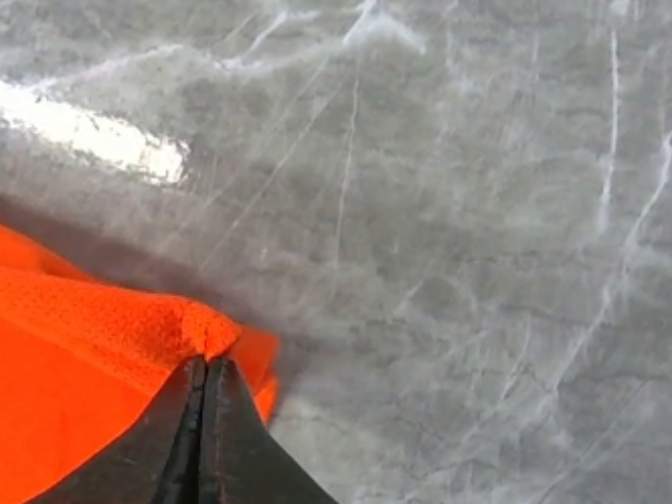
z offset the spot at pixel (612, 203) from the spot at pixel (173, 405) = 12.2 centimetres
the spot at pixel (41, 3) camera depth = 24.3 centimetres
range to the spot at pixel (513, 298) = 23.7 centimetres
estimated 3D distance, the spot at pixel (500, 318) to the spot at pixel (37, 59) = 16.2 centimetres
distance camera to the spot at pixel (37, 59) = 24.3 centimetres
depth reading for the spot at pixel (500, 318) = 23.7 centimetres
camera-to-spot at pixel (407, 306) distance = 23.8 centimetres
